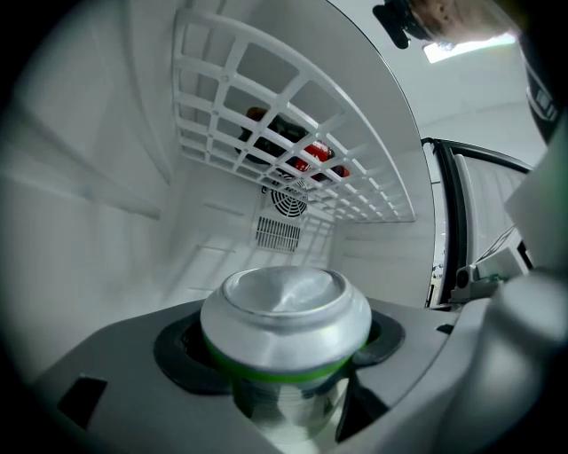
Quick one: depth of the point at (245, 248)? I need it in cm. approximately 19.8 centimetres
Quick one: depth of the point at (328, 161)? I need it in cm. approximately 11.6 centimetres
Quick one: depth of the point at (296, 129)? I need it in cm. approximately 13.1 centimetres
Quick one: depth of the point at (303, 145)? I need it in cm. approximately 10.0 centimetres
